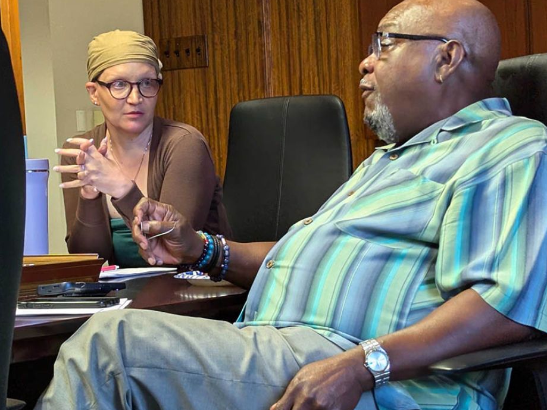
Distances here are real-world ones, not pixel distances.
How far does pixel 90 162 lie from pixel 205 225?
56 cm

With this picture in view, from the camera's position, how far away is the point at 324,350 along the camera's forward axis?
1.35m

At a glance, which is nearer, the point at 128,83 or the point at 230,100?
the point at 128,83

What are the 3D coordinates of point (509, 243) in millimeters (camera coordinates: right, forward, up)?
(355, 1384, -57)

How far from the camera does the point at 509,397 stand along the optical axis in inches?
54.2

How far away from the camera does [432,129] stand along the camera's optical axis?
1736 mm

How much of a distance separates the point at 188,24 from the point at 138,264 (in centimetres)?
192

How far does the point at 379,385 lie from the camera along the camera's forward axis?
1.31 meters

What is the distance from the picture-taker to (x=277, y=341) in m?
1.33

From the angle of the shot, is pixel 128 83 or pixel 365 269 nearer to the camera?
pixel 365 269

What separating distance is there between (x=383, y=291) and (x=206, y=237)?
515mm

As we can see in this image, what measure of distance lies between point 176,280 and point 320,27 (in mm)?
2189

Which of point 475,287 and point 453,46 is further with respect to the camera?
point 453,46

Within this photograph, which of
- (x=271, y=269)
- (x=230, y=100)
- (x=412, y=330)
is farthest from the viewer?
(x=230, y=100)

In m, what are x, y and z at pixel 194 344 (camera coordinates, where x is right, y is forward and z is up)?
(-0.11, 1.25, -0.19)

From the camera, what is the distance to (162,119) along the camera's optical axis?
2878 millimetres

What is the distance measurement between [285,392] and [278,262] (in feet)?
1.37

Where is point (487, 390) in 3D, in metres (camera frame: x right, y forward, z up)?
(0.33, 1.41, -0.28)

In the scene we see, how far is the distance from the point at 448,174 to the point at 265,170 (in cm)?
135

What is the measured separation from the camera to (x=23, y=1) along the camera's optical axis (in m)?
4.02

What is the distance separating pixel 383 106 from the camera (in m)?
1.87

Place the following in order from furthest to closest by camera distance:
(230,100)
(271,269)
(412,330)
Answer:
(230,100) → (271,269) → (412,330)

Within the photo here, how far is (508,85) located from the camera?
1.73m
